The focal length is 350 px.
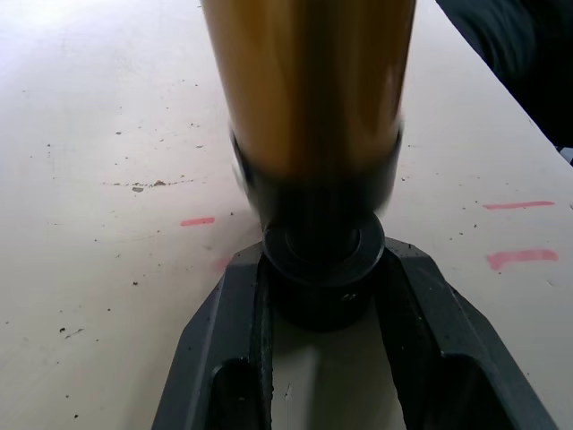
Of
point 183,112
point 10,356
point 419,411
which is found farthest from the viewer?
point 183,112

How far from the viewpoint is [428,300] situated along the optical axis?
0.217 ft

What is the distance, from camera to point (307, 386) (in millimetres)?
83

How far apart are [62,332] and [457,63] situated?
210mm

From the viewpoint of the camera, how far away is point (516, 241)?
4.33 inches

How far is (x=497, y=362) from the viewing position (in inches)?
2.30

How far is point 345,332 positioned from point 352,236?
0.094 feet

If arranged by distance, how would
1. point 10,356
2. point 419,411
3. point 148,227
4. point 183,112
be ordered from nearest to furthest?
point 419,411, point 10,356, point 148,227, point 183,112

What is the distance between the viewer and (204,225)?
0.12 m

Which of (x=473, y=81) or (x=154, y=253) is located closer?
(x=154, y=253)

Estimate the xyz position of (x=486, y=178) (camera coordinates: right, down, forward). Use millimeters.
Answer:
(73, -14, 128)

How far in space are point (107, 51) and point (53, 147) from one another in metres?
0.09

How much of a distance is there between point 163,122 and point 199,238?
0.07m

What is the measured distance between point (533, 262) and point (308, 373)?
0.08 metres

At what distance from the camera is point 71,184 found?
134 millimetres

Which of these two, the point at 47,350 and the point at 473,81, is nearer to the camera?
the point at 47,350

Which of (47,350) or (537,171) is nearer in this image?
(47,350)

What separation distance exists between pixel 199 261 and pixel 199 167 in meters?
0.04

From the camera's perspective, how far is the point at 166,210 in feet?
0.40

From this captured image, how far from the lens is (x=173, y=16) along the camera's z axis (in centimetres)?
23.5

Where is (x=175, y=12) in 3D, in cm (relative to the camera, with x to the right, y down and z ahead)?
(-7.8, -14.0, 23.9)

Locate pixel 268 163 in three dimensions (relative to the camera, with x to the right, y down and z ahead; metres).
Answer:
(-0.004, -0.009, 0.064)

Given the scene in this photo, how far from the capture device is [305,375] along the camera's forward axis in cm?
8.5
